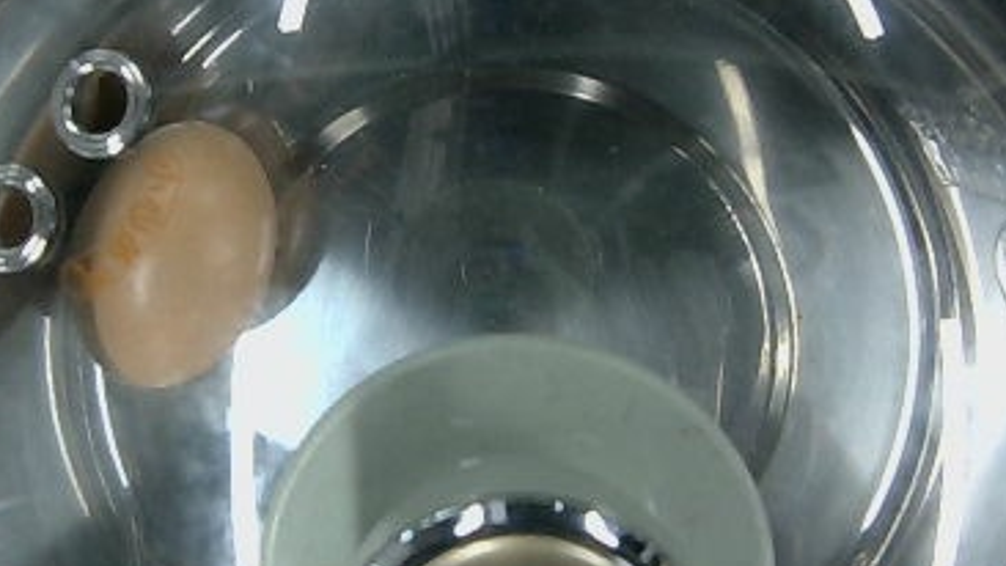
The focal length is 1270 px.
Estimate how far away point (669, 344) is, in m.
0.288
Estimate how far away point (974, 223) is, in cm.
24.2
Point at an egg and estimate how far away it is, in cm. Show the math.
Location: (166, 276)
Endpoints: (115, 369), (233, 133)
Size in pixels = sqrt((233 - 115)^2 + (369 - 133)^2) = 264 px
Actual size ≈ 5.4 cm
Distance from the camera = focal length * actual size / size in pixels = 1270 * 5.4 / 264 = 26.0 cm
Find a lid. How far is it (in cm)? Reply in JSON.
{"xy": [806, 92], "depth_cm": 25.6}
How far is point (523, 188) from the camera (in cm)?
28.1
